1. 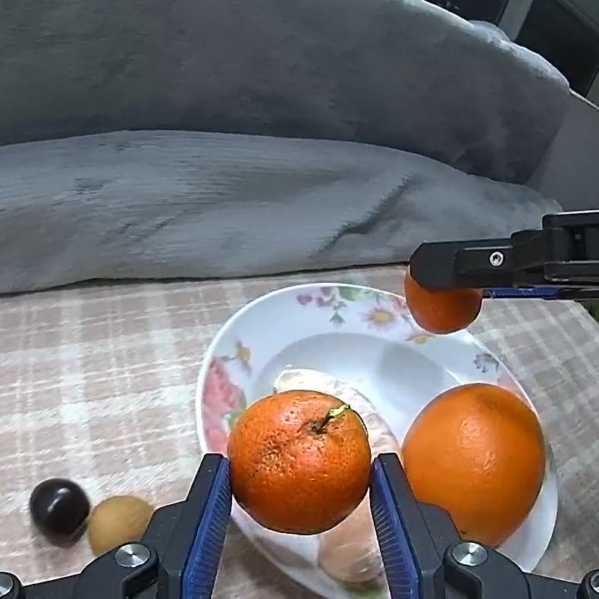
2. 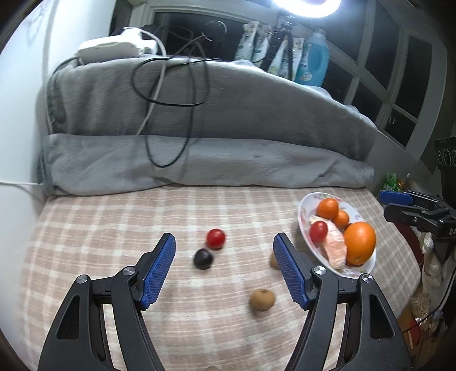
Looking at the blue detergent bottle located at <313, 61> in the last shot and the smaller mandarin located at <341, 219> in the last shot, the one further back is the blue detergent bottle.
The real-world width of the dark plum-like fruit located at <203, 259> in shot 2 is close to 1.0 in.
